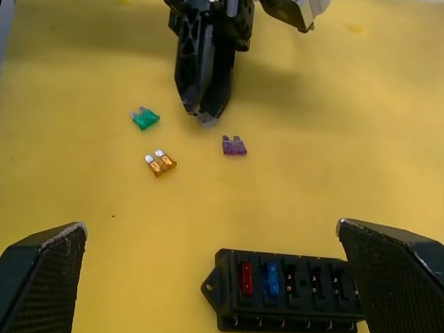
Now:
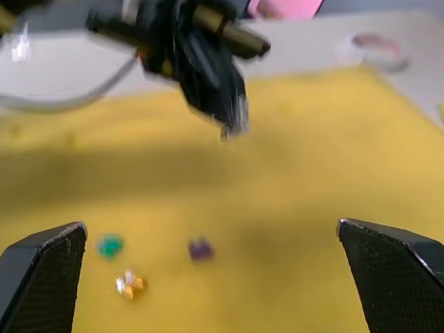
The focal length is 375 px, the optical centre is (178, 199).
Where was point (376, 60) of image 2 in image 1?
out of view
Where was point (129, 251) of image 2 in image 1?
[164, 128]
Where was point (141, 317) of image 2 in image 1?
[164, 193]
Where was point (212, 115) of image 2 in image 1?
moved
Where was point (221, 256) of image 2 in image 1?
[252, 158]
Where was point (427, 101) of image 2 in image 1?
out of view
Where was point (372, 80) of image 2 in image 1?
out of view
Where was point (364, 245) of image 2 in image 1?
on the gripper
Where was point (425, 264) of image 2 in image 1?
on the gripper
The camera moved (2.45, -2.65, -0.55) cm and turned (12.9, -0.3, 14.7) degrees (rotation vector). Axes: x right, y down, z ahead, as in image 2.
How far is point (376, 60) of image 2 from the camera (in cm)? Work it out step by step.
In image 1: out of view, so can't triangulate
Depth by eye ≈ 55.5 cm
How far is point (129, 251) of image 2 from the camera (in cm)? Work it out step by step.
In image 1: (164, 128)
Lens distortion: small
Without the rotation = (164, 128) rotated by (-12.9, 0.3, -14.7) degrees = (160, 218)
Parallax in y = 218 - 251 = -33 px
Pixels from centre = 218 - 199 = 19 px
Depth = (focal length * move down - pixels from centre * move ahead) / parallax = (375 * (-2.65) - 19 * (-0.55)) / (-33) = (-993.75 - (-10.45)) / (-33) = -983.3 / (-33) = 29.8 cm
